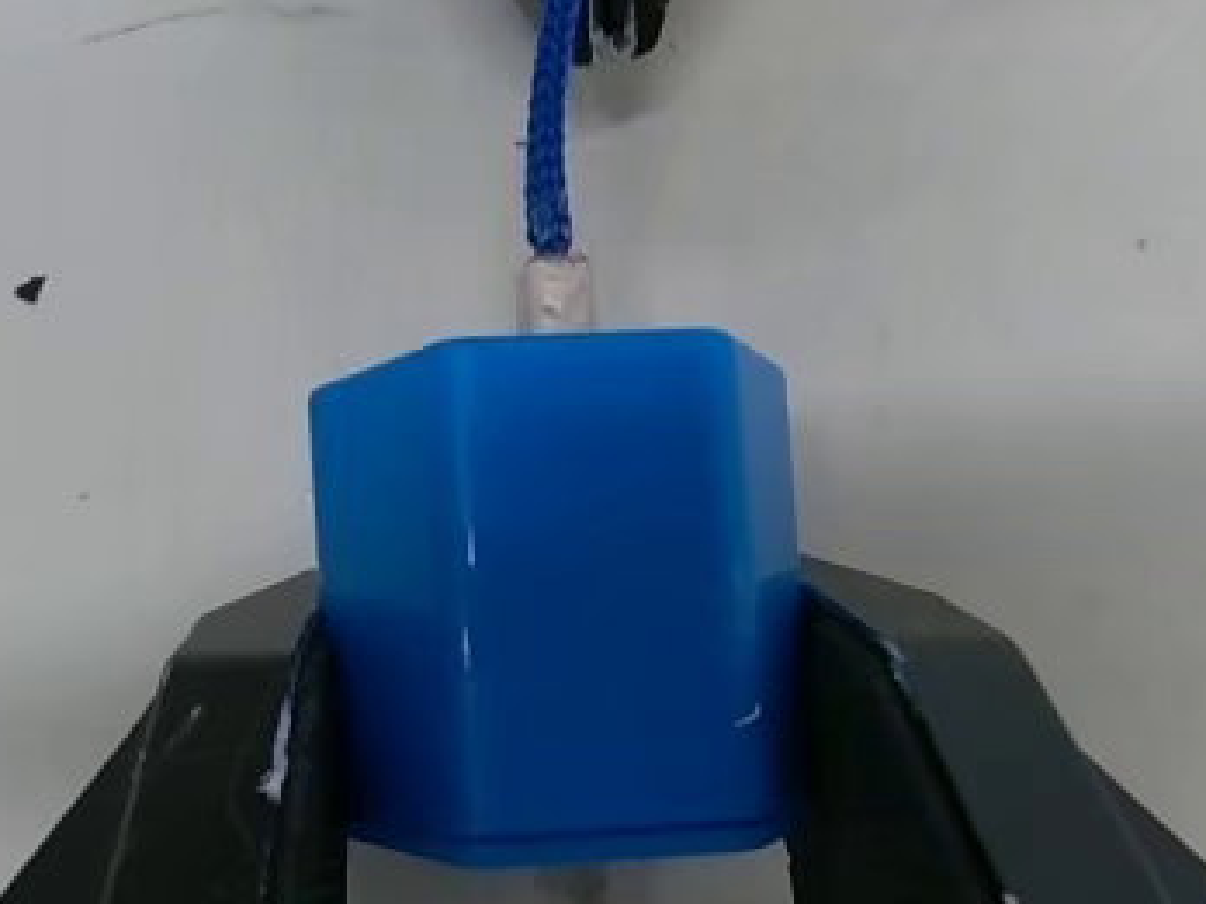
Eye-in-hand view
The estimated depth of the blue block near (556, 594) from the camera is 0.080 m.
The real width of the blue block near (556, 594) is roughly 0.030 m.
